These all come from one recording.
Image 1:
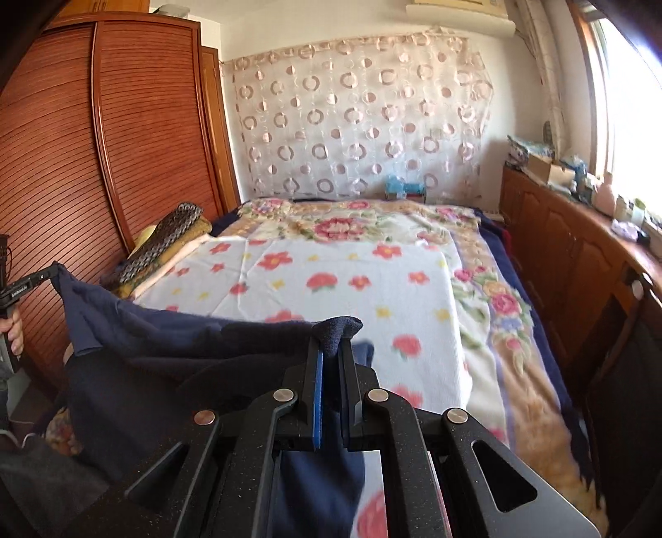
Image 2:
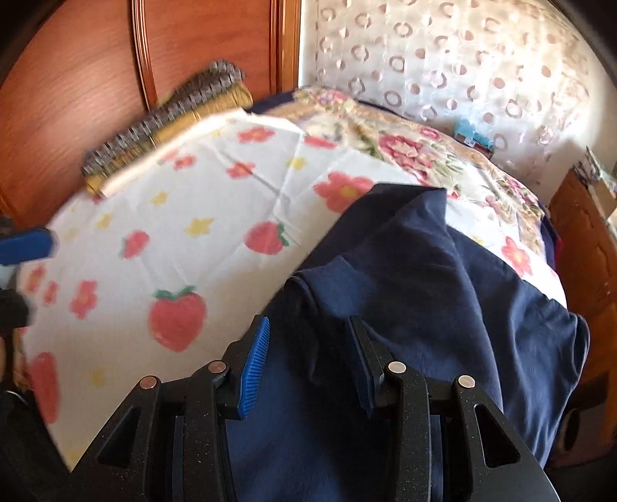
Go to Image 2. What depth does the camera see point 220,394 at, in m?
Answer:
The camera is 0.06 meters from point 220,394.
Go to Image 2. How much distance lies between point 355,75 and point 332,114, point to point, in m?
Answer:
My estimate is 0.78 meters.
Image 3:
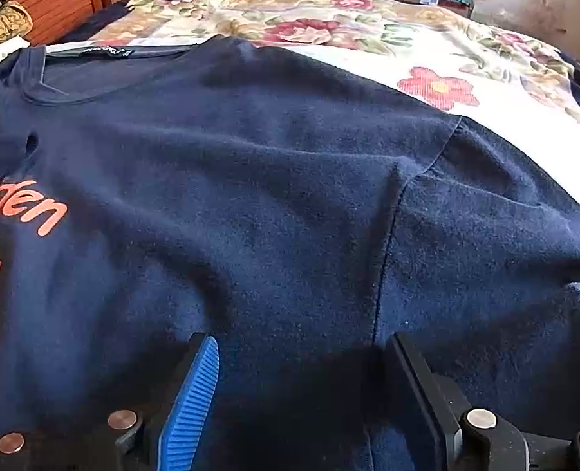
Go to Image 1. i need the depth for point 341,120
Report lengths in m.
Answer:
The camera is 1.79 meters from point 341,120.
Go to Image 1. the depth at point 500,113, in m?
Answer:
Estimated at 1.39 meters.
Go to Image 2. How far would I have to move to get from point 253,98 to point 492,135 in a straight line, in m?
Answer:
About 1.60 meters.
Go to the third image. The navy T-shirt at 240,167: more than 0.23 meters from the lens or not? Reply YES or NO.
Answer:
NO
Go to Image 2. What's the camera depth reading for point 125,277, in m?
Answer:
Looks like 0.23 meters.
